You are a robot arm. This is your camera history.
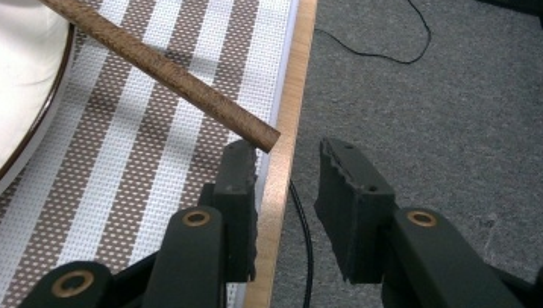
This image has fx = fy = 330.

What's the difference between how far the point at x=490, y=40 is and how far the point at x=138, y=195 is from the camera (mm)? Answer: I'd say 891 millimeters.
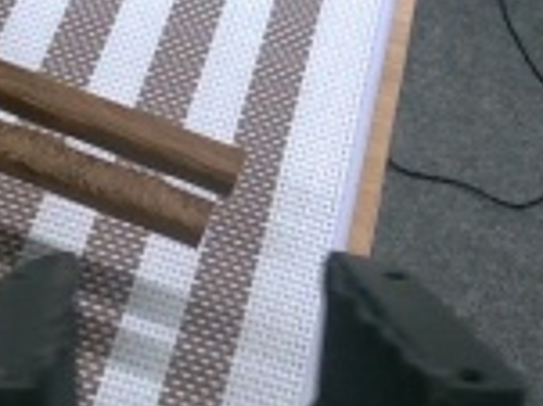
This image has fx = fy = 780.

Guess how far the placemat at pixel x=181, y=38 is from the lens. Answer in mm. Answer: Estimated at 184 millimeters.
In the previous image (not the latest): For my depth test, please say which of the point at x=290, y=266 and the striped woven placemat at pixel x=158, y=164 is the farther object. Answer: The point at x=290, y=266.
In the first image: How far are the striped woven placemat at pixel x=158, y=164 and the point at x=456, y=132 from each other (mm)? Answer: Approximately 935 millimeters.
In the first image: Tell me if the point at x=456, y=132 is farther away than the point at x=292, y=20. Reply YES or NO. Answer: YES
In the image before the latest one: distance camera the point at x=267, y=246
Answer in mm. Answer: I'd say 132 millimeters.
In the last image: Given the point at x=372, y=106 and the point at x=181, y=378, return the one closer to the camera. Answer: The point at x=181, y=378.
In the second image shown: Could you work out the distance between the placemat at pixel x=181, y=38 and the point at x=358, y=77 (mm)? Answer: About 42 millimeters.
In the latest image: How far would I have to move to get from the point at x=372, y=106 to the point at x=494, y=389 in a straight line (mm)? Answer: My estimate is 124 millimeters.
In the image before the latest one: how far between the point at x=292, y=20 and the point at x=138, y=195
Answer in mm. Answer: 102 millimeters
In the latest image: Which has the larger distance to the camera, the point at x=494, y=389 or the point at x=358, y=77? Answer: I'd go with the point at x=358, y=77.
